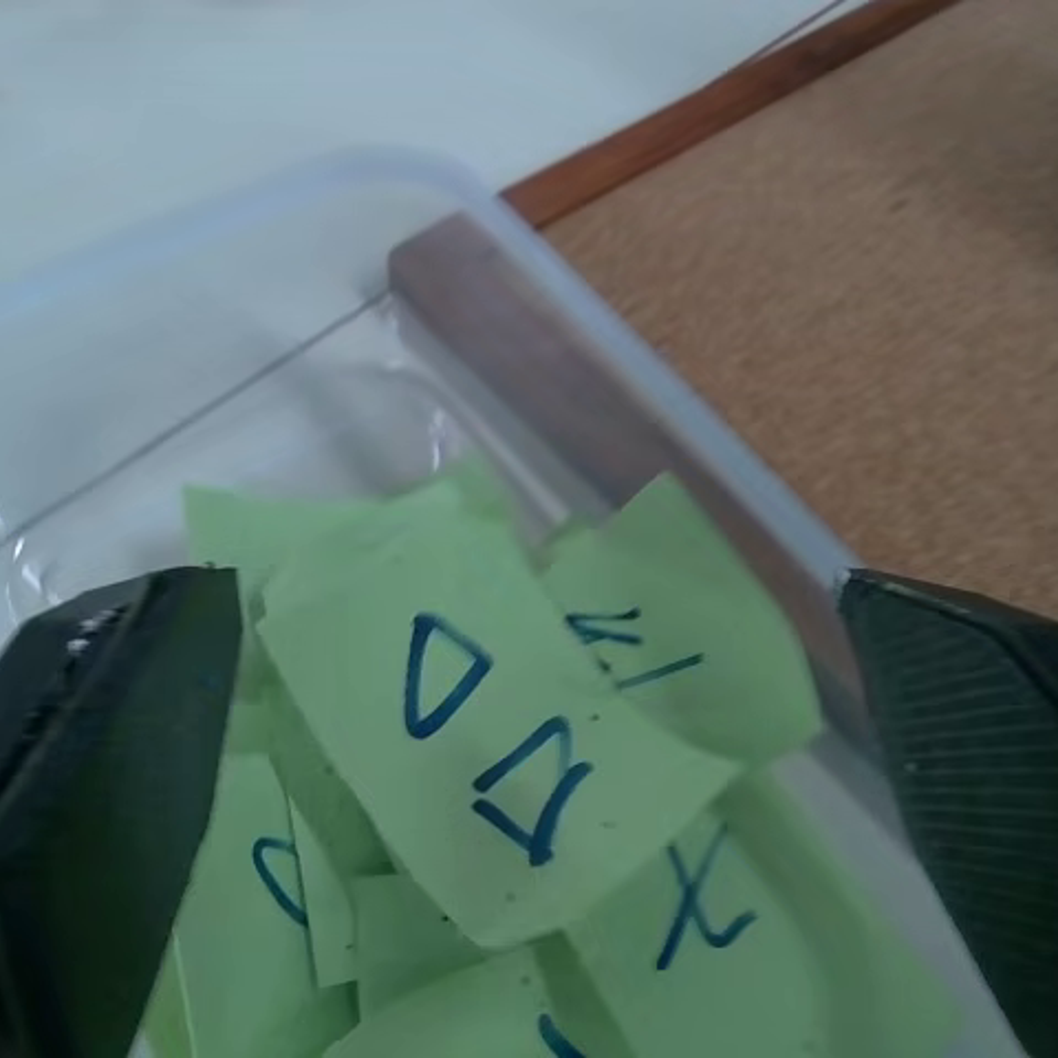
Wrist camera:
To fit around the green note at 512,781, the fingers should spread 5 cm.
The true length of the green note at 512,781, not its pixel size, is 7 cm.
